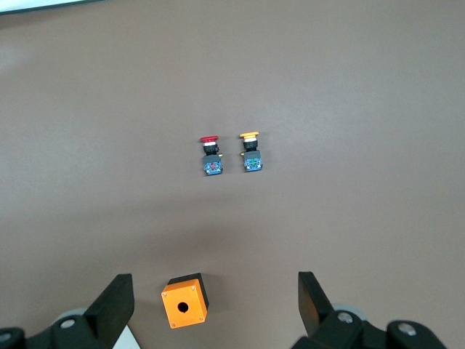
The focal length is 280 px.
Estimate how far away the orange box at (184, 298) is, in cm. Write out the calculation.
Real size ≈ 8.6 cm
Endpoints: (180, 281), (190, 325)
Size in pixels = √((190 − 180)² + (325 − 281)²) = 45 px
Distance from the camera = focal length × real size ÷ size in pixels = 280 × 8.6 ÷ 45 = 53.5 cm
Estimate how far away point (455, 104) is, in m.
0.56
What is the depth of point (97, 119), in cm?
59.8
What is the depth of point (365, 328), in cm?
10.1
